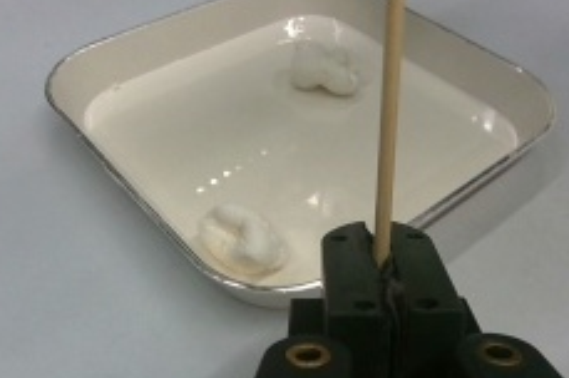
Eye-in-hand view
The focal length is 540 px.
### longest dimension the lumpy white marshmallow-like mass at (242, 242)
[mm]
25 millimeters

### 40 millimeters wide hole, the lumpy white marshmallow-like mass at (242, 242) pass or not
yep

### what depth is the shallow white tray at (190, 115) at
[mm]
213 millimeters

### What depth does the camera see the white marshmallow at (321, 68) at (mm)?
215 millimeters

